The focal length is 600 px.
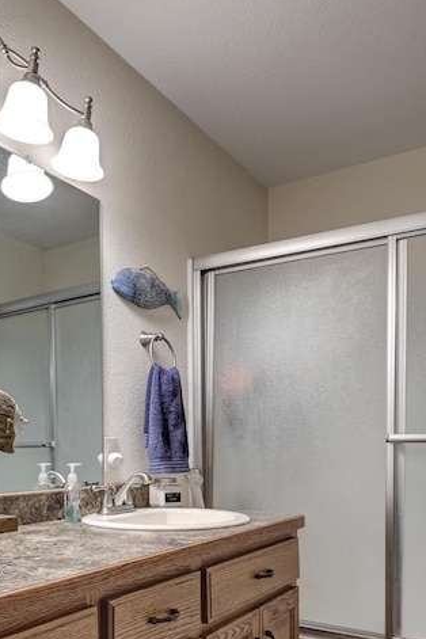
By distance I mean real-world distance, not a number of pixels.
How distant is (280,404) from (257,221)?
1149 mm

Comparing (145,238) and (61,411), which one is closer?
(61,411)

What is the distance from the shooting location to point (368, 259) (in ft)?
7.05

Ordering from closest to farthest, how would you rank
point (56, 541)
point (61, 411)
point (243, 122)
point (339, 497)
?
point (56, 541)
point (61, 411)
point (339, 497)
point (243, 122)

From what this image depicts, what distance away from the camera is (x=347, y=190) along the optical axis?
2997 mm

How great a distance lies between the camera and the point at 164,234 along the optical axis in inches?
90.7

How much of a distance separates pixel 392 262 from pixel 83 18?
122 centimetres

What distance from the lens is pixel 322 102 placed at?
2501 millimetres

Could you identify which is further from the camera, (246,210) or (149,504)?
(246,210)

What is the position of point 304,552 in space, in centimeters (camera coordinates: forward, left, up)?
(209, -34, -84)

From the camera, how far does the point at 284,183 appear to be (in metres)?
3.16

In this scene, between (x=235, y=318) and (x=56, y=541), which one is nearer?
(x=56, y=541)

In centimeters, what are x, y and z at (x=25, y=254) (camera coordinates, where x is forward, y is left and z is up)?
(169, 52, 17)

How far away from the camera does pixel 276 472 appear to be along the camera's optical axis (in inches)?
85.7

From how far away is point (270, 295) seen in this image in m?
2.32

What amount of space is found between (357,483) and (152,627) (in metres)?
1.18

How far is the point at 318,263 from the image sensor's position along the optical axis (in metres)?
2.24

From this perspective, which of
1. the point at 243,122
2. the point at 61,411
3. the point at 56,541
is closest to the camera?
the point at 56,541

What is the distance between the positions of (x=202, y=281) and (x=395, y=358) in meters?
0.81

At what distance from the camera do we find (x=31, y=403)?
1.60m

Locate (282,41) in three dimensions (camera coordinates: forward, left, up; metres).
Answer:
(2.17, -0.21, 0.85)

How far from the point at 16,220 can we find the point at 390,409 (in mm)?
1295

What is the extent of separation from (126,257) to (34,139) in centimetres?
52
